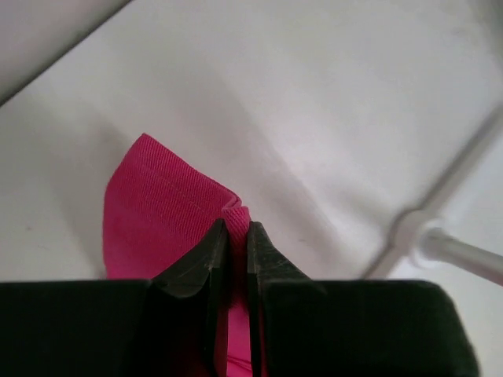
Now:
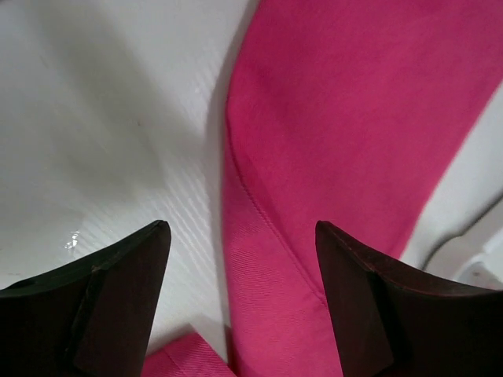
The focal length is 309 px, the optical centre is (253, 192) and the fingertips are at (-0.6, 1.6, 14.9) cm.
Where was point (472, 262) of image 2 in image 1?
[429, 228]
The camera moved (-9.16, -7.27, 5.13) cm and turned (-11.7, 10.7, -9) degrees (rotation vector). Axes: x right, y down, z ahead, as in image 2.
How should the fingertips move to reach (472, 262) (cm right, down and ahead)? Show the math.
In image 1: (429, 228)
Lens distortion: small
Without the rotation = (429, 228) rotated by (11.7, -10.7, 9) degrees = (356, 185)
Disparity in x = 356 - 472 = -116 px
Pixels from centre = 356 - 253 = 103 px
Depth = (focal length × move right - pixels from centre × move ahead) / disparity = (309 × (-9.16) - 103 × 5.13) / (-116) = (-2830.44 - 528.39) / (-116) = -3358.83 / (-116) = 29.0 cm
Right of the camera ≈ 20.9 cm
Down from the camera ≈ 6.7 cm
Offset = (right, down, depth) - fingertips = (20.9, 6.7, 29.0) - (-0.6, 1.6, 14.9) = (21.5, 5.1, 14.1) cm
Between the fingers? no
